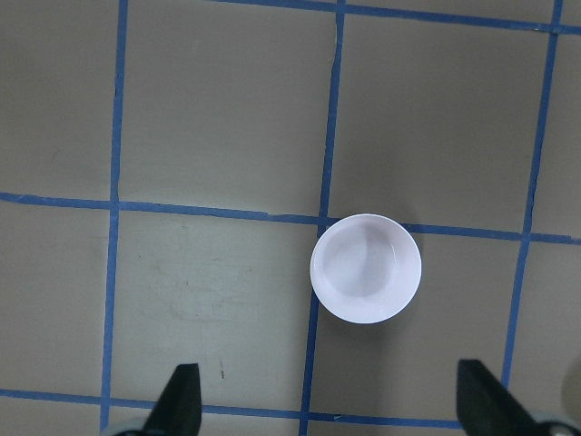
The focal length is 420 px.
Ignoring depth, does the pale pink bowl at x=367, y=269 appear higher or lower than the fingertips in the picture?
higher
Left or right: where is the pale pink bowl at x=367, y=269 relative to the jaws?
right
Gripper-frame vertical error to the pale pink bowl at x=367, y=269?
down by 3.9 centimetres
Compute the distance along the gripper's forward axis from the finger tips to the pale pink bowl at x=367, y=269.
33.7 centimetres
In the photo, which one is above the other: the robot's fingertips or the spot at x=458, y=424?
the robot's fingertips
